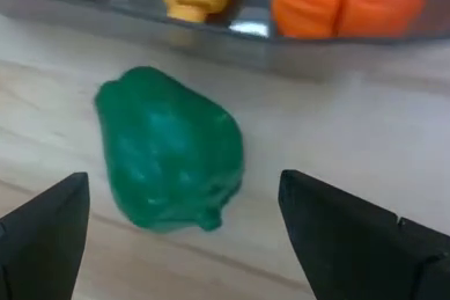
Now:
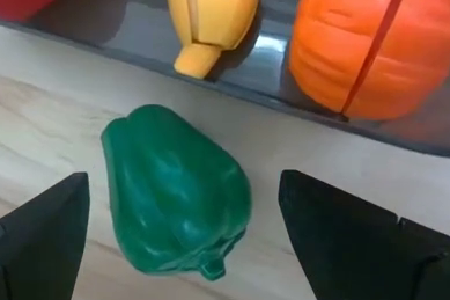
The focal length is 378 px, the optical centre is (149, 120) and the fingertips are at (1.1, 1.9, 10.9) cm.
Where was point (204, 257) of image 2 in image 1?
[201, 205]
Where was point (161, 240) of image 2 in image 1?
[157, 189]
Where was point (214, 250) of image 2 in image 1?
[210, 198]
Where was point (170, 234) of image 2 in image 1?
[166, 184]
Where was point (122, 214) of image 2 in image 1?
[119, 166]
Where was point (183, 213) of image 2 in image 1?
[177, 162]
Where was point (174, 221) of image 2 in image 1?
[168, 172]
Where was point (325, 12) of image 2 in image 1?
out of view
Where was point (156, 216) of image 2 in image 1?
[152, 168]
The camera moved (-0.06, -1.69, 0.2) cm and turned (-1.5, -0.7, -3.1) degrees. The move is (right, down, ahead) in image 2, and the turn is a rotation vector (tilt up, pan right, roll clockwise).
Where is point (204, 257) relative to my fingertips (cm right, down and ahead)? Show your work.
Same point in image 1: (201, 205)
Lens distortion: small
Corrected for the turn = (201, 205) rotated by (1.5, 0.7, 3.1) degrees = (201, 198)
Disparity in y = 198 - 257 = -59 px
Pixels from centre = 198 - 120 = 78 px
Depth = (focal length × move down - pixels from centre × move ahead) / disparity = (378 × (-1.69) - 78 × 0.2) / (-59) = (-638.82 - 15.6) / (-59) = -654.42 / (-59) = 11.1 cm
Right of the camera = (x - centre x) × depth / focal length = (204 - 149) × 11.1 / 378 = 1.6 cm
Down from the camera = (y - centre y) × depth / focal length = (257 - 120) × 11.1 / 378 = 4.0 cm
Offset = (right, down, depth) - fingertips = (1.6, 4.0, 11.1) - (1.1, 1.9, 10.9) = (0.5, 2.1, 0.2) cm
Between the fingers? no
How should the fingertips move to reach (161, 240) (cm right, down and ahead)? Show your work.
Same point in image 1: (157, 189)
Lens distortion: small
Corrected for the turn = (157, 189) rotated by (1.5, 0.7, 3.1) degrees = (158, 179)
Disparity in y = 179 - 240 = -61 px
Pixels from centre = 179 - 120 = 59 px
Depth = (focal length × move down - pixels from centre × move ahead) / disparity = (378 × (-1.69) - 59 × 0.2) / (-61) = (-638.82 - 11.8) / (-61) = -650.62 / (-61) = 10.7 cm
Right of the camera = (x - centre x) × depth / focal length = (161 - 149) × 10.7 / 378 = 0.3 cm
Down from the camera = (y - centre y) × depth / focal length = (240 - 120) × 10.7 / 378 = 3.4 cm
Offset = (right, down, depth) - fingertips = (0.3, 3.4, 10.7) - (1.1, 1.9, 10.9) = (-0.8, 1.5, -0.2) cm
Between the fingers? maybe
